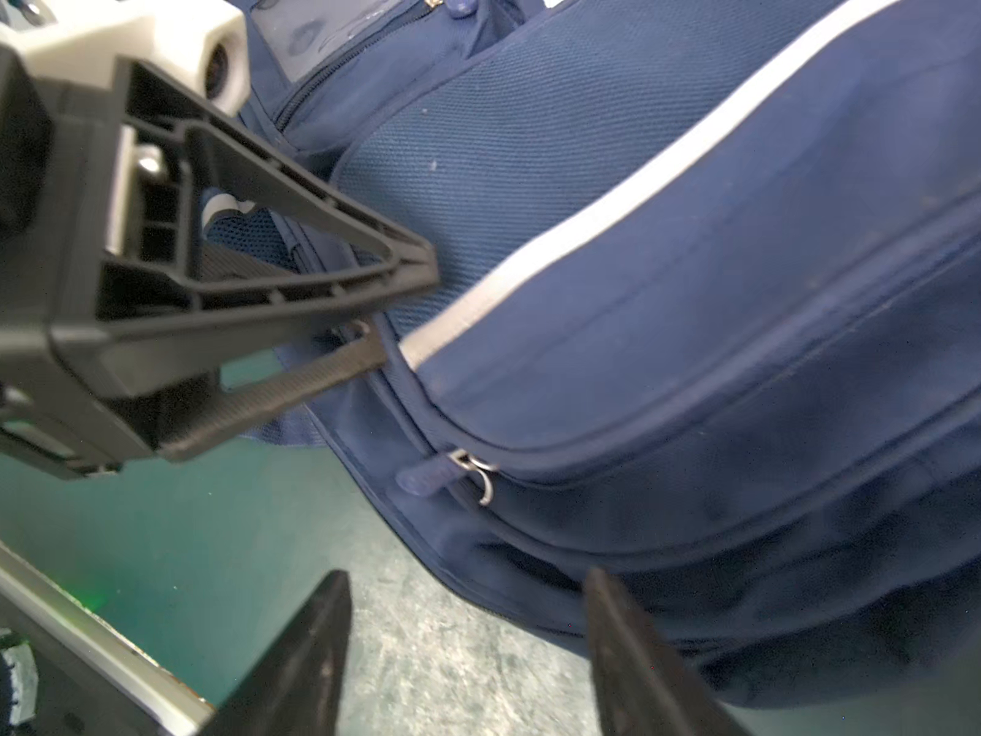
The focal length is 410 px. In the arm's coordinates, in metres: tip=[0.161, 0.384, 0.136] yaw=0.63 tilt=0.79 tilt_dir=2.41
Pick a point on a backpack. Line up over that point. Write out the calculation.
Backpack: pixel (703, 387)
Where the gripper would land: (499, 548)
Error right in the picture ≈ 0.067 m
Error up in the picture ≈ 0.049 m
Picture right, in the arm's axes = (cos(yaw), sin(yaw)) = (cos(0.63), sin(0.63)) = (0.808, 0.589)
Picture up, in the arm's axes = (-sin(yaw), cos(yaw)) = (-0.589, 0.808)
Move = error right × picture right + error up × picture up = 0.067 × (0.808, 0.589) + 0.049 × (-0.589, 0.808) = (0.025, 0.079) m
Goal = tip + move = (0.161, 0.384) + (0.025, 0.079) = (0.186, 0.463) m
Length of the move = √(0.025² + 0.079²) = 0.083 m
Lined up already (within 0.02 m)? 0.083 ≥ 0.02, so no
